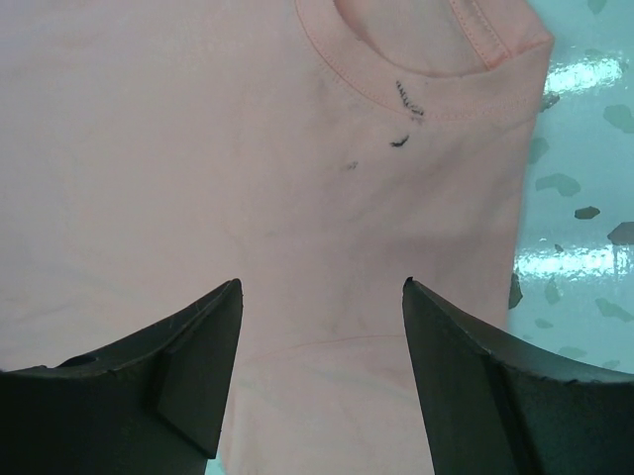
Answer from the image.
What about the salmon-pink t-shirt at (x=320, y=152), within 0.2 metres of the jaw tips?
Yes.
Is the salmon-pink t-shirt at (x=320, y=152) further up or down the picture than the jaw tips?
Up.
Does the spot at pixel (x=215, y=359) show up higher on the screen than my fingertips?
No.
